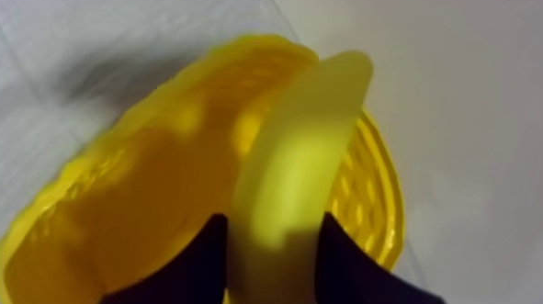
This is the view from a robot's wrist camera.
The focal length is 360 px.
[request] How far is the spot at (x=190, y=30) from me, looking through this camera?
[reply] About 0.248 metres.
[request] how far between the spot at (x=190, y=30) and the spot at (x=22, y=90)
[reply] About 0.128 metres.
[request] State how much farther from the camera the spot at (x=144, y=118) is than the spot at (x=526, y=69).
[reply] About 0.059 metres.
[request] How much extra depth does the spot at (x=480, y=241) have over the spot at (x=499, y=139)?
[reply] About 0.070 metres.
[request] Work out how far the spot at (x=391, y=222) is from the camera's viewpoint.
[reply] About 0.223 metres.
